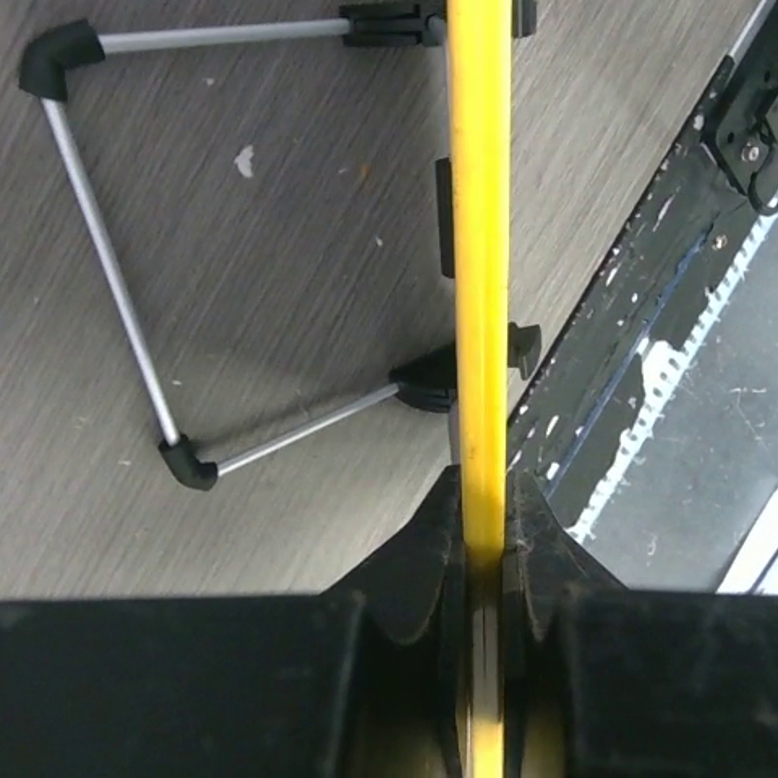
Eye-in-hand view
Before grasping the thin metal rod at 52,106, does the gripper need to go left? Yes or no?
yes

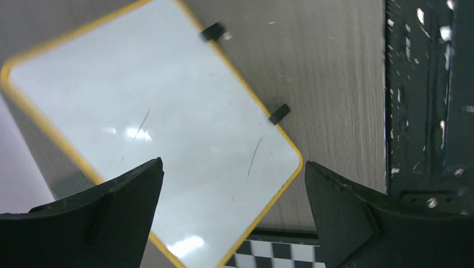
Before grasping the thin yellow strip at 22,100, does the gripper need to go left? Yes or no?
yes

